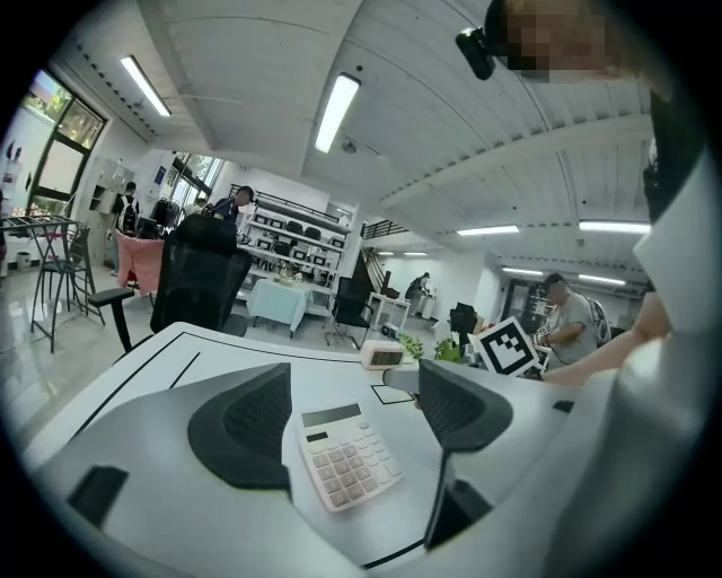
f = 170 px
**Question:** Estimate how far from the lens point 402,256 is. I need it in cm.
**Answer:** 597.6

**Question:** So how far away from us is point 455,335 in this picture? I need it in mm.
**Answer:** 389

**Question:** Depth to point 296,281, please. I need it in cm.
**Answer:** 238.5

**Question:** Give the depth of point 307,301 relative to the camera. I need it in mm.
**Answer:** 2455

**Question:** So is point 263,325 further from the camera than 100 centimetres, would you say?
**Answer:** yep

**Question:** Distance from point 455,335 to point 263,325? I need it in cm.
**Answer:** 246.3

